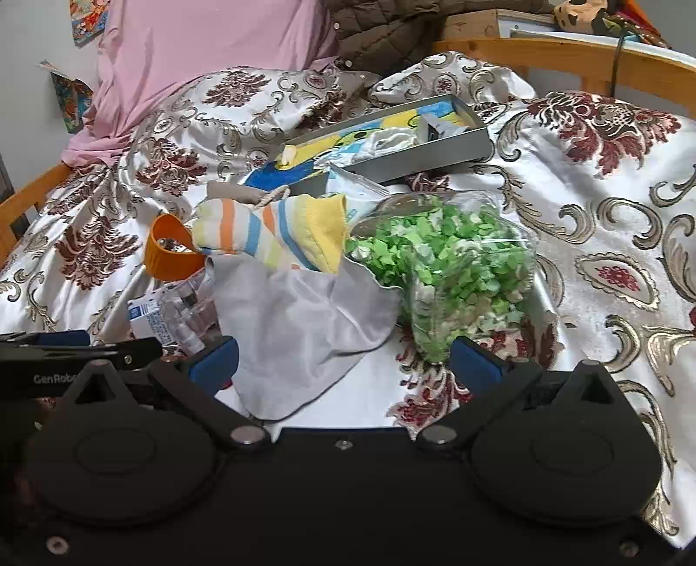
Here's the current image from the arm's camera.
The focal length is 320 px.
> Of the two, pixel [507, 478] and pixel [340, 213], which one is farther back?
Pixel [340, 213]
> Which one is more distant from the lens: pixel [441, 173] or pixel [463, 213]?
Pixel [441, 173]
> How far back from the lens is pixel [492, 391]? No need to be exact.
7 centimetres
